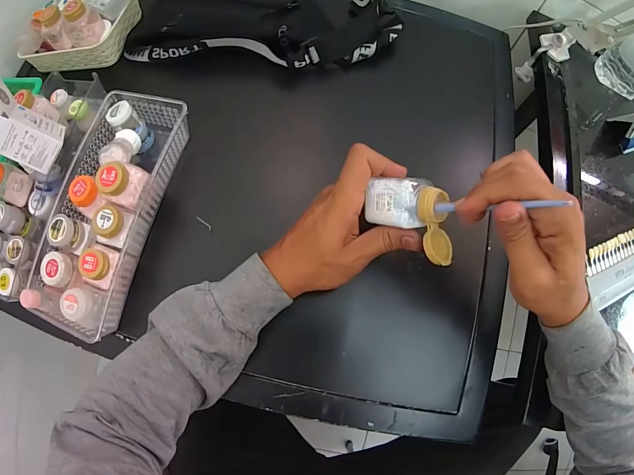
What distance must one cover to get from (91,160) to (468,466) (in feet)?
2.188

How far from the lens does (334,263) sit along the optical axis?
31.1cm

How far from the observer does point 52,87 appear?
383mm

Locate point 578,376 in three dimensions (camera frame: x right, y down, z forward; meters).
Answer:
(0.220, 0.114, 0.243)

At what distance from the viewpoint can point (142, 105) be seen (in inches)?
15.14

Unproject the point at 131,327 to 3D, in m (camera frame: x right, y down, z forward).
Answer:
(-0.212, 0.100, 0.381)

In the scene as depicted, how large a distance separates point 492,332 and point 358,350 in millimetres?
154

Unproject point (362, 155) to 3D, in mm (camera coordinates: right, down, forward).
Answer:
(36, -66, 294)

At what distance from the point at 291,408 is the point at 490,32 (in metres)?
0.613

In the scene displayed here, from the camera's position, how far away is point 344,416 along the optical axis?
35.1 cm

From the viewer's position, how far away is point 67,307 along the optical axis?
11.63 inches

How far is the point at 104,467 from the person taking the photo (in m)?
0.220

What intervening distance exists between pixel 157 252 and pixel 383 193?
0.273 metres

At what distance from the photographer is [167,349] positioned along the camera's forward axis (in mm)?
300

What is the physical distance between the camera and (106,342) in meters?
0.358

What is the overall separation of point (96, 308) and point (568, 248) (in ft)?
1.310

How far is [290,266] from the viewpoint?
0.316 m

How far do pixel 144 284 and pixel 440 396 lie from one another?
1.161 ft
